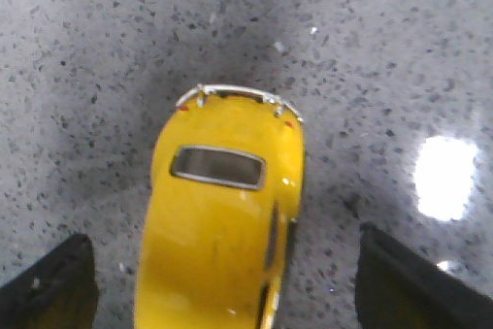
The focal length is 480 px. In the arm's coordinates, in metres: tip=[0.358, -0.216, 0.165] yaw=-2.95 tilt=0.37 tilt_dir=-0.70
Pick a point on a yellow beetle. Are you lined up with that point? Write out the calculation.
Yellow beetle: pixel (226, 173)
Where the gripper would land: (226, 278)
Error right in the image ≈ -0.002 m
Error up in the image ≈ 0.026 m
Image right, in the arm's axes = (cos(yaw), sin(yaw)) = (cos(-2.95), sin(-2.95)) = (-0.982, -0.190)
Image up, in the arm's axes = (-sin(yaw), cos(yaw)) = (0.190, -0.982)
Move = error right × image right + error up × image up = -0.002 × (-0.982, -0.190) + 0.026 × (0.190, -0.982) = (0.007, -0.025) m
Target = tip + move = (0.358, -0.216) + (0.007, -0.025) = (0.365, -0.241) m
Distance to move = √(0.007² + (-0.025)²) = 0.026 m
Lined up (within 0.02 m)? 0.026 ≥ 0.02, so no
